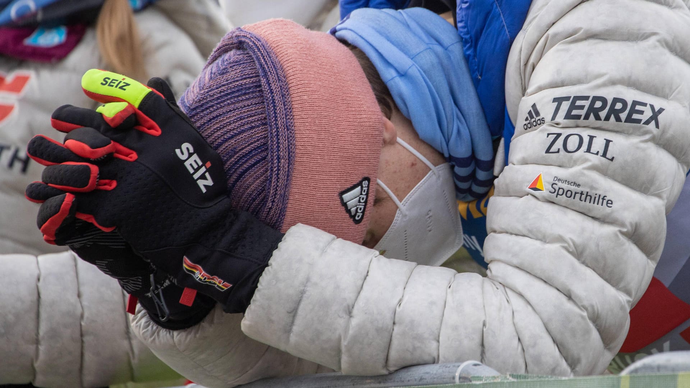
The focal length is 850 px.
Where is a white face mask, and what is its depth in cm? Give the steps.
Pixel: (425, 219)
Edge pixels: (415, 262), (436, 166)
Size in the image = √((436 - 415)² + (262 - 166)²) = 98 px
Real size ≈ 10.1 cm
Distance from the camera = focal length · real size / size in the image = 850 · 10.1 / 98 = 87.6 cm
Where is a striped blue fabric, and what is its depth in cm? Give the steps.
Pixel: (429, 87)
Edge pixels: (378, 9), (491, 184)
Size in the image = √((491 - 378)² + (184 - 9)²) = 208 px
Real size ≈ 20.4 cm
Distance from the camera = focal length · real size / size in the image = 850 · 20.4 / 208 = 83.4 cm
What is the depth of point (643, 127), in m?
0.70
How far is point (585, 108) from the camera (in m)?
0.70
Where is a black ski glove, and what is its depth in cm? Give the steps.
Pixel: (150, 189)
Edge pixels: (55, 110), (256, 280)
Size in the image = √((256 - 55)² + (280 - 110)²) = 263 px
Real size ≈ 21.4 cm
Distance from the camera = focal length · real size / size in the image = 850 · 21.4 / 263 = 69.2 cm
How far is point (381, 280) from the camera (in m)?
0.70
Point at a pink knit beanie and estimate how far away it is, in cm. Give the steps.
Pixel: (291, 127)
Edge pixels: (235, 29), (362, 241)
Size in the image = √((362 - 235)² + (241 - 29)²) = 247 px
Real size ≈ 21.8 cm
Distance from the camera = focal length · real size / size in the image = 850 · 21.8 / 247 = 75.0 cm
